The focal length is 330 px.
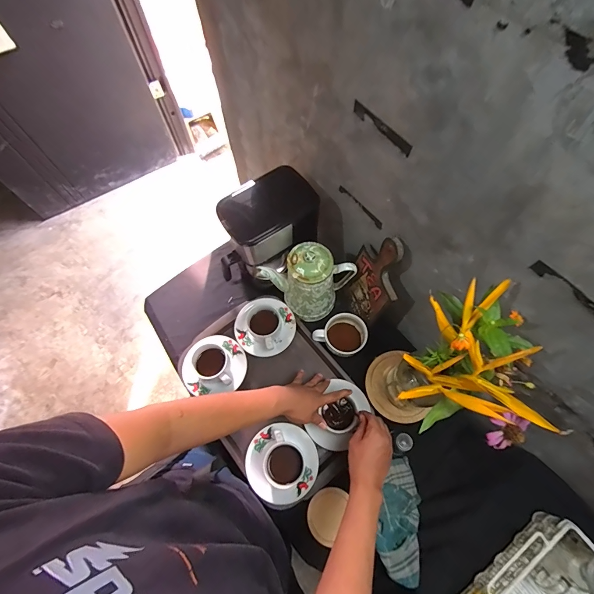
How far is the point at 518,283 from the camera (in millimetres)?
444

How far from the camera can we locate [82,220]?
1.62 meters

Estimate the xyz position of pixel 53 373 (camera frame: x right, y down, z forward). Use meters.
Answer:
(-1.015, 0.319, 1.361)

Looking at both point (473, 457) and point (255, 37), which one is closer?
point (255, 37)

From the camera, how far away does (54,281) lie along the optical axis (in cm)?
151.9

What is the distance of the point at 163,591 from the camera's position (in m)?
0.24

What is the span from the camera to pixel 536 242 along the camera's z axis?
389 mm

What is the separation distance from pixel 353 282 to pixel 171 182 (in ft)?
5.46

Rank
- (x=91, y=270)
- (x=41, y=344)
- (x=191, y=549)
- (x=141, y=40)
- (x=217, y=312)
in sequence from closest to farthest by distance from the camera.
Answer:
(x=191, y=549)
(x=217, y=312)
(x=141, y=40)
(x=41, y=344)
(x=91, y=270)

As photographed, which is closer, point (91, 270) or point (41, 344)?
point (41, 344)

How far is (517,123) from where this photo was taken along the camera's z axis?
33.0 centimetres

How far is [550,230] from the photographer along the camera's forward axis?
36.7 centimetres

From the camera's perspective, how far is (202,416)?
1.417 feet

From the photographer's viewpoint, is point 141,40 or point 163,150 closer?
point 141,40

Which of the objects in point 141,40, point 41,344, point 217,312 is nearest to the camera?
point 217,312

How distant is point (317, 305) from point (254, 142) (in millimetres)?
455

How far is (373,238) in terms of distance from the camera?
0.67 metres

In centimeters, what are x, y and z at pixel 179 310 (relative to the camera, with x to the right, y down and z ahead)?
(-29.7, 3.4, 82.8)

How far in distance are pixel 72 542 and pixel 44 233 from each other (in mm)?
1789

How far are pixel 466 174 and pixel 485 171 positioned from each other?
0.03 metres

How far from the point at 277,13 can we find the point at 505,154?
1.302ft

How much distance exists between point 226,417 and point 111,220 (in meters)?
1.54

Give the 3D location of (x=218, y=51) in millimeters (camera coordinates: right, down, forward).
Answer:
(-166, -518, 689)
